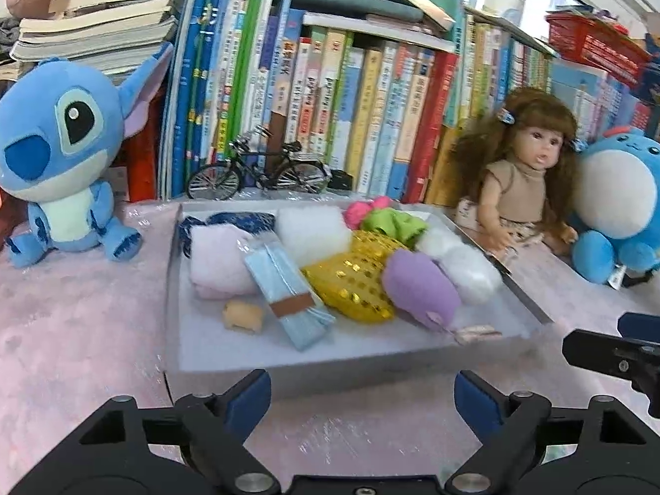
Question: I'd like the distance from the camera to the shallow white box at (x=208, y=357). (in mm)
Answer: I'd estimate 234 millimeters.

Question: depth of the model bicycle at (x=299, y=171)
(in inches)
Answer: Estimated at 17.5 inches.

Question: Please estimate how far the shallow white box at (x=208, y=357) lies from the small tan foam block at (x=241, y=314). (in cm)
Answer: Around 4.2 centimeters.

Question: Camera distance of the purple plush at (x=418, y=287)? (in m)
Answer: Maybe 0.284 meters.

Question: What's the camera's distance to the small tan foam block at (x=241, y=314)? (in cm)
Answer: About 26.0 centimeters from the camera.

